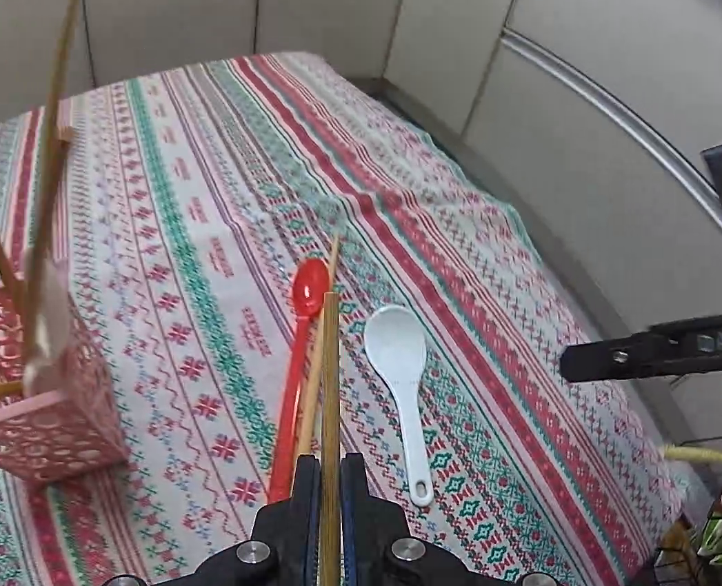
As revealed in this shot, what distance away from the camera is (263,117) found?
18.43 inches

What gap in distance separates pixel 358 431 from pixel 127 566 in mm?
163

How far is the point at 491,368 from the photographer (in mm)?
304

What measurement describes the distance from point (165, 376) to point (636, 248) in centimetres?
78.7

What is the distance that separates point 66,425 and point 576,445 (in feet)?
1.082

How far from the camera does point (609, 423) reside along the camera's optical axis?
0.297 metres

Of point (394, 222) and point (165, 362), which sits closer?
point (165, 362)

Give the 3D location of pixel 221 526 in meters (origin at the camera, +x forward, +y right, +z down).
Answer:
(0.198, -0.076, 0.127)

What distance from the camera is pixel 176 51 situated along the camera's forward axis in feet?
2.758

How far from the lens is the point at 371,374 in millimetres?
279

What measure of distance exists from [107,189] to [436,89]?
92.5cm

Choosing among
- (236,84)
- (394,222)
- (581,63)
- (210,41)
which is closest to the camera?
(394,222)

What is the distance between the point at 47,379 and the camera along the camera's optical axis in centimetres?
13.0

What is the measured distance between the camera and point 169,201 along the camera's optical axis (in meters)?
0.352

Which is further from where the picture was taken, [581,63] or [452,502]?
[581,63]

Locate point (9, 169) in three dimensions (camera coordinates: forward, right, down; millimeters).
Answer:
(354, -401, -167)

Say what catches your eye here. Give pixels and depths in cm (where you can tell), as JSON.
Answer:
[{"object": "white rice paddle", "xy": [400, 371], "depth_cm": 28.3}, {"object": "wooden chopstick", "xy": [329, 378]}, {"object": "white spoon", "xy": [45, 322]}, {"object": "pink lattice holder", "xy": [31, 378], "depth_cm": 12.8}, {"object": "red spoon", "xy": [300, 343], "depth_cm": 27.6}]

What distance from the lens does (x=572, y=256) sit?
2.712 feet
